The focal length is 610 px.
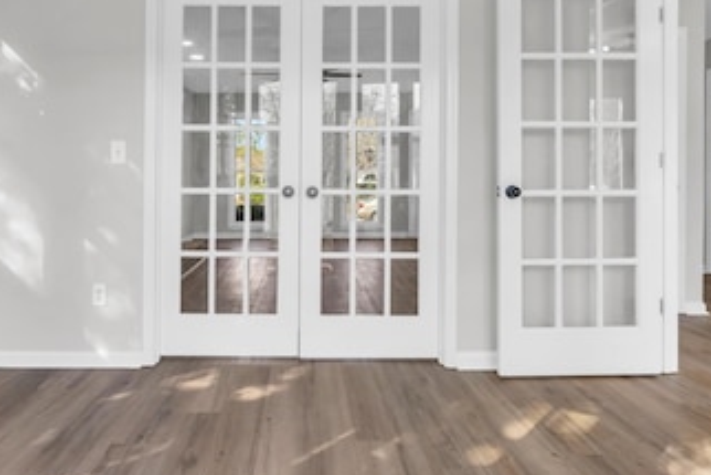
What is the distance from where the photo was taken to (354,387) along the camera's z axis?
2.98 metres

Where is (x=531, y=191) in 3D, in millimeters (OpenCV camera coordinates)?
(874, -252, 3185)

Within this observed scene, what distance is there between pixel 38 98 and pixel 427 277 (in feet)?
7.40

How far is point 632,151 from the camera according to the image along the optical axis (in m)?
3.23

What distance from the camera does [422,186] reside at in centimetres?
332

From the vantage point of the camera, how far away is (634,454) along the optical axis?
243 centimetres

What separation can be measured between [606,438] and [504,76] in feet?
5.41

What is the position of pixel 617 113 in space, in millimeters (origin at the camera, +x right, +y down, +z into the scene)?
(1331, -652, 3226)

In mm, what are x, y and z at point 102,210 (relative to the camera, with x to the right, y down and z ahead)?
(-1325, -145, 3110)

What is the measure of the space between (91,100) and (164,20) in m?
0.57

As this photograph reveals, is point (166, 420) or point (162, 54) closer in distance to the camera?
point (166, 420)

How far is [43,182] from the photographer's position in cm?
307

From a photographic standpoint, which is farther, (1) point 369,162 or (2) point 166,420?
(1) point 369,162

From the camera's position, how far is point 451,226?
3.25 metres

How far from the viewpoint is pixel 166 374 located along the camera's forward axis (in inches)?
121

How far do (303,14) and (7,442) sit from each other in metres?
2.36

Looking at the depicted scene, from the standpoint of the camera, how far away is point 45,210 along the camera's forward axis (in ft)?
10.1

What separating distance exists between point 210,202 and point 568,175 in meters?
1.88

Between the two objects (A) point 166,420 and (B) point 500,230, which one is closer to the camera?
(A) point 166,420

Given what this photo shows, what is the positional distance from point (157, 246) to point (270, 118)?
91 centimetres

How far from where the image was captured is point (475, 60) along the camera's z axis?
10.4ft
